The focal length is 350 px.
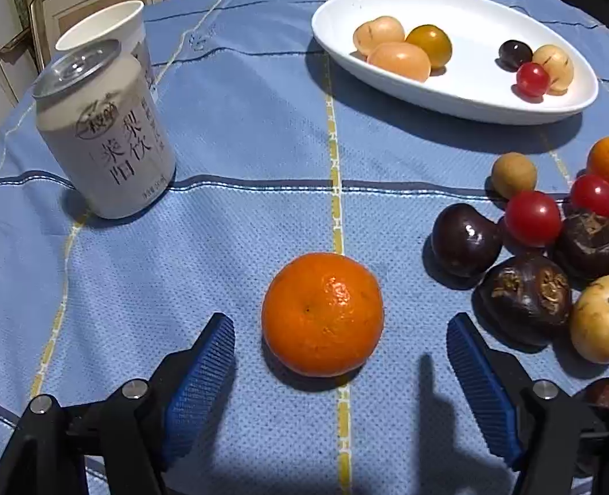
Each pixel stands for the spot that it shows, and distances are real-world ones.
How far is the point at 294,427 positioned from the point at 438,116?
0.688 feet

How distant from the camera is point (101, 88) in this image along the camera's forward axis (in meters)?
0.131

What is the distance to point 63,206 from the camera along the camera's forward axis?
7.54 inches

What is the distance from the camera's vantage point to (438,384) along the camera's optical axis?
13.0 centimetres

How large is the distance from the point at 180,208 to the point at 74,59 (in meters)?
0.107

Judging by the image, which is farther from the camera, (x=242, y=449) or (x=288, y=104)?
(x=288, y=104)

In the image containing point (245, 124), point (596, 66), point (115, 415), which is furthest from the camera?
point (596, 66)

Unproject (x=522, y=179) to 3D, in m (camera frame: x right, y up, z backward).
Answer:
(0.114, 0.035, -0.157)

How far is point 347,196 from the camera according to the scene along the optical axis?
0.185 metres

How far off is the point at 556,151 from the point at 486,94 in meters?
0.069

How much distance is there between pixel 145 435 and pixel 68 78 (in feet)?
0.508

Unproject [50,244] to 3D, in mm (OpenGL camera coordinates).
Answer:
(-161, -1, -181)

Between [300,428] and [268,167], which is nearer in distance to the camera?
[300,428]

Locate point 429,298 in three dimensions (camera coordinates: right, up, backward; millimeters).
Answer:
(56, -23, -150)

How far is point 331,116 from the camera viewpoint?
22.2cm

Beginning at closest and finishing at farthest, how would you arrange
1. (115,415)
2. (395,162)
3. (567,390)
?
(115,415) < (567,390) < (395,162)

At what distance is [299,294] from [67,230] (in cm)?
16.2

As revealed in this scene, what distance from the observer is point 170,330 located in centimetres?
15.1

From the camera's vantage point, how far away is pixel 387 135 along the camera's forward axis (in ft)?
0.682

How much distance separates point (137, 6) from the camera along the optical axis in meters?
0.197

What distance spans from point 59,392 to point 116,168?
11.8 centimetres

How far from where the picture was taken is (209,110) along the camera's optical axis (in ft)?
0.781

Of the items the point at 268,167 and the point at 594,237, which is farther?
the point at 268,167
